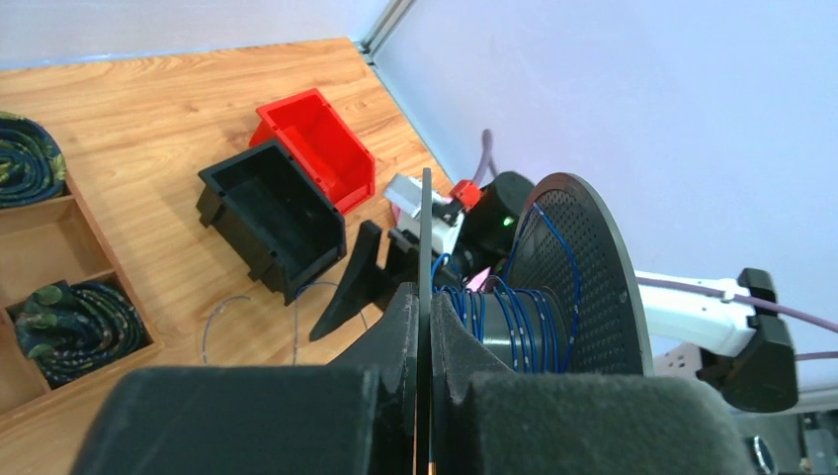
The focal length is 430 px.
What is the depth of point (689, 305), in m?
0.410
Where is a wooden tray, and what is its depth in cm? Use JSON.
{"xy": [53, 244], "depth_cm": 42.7}
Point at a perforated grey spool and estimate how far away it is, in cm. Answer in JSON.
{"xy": [612, 350], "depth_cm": 13.1}
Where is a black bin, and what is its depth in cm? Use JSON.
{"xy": [263, 203], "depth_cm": 59.5}
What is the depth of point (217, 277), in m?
0.517
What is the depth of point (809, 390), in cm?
73.3
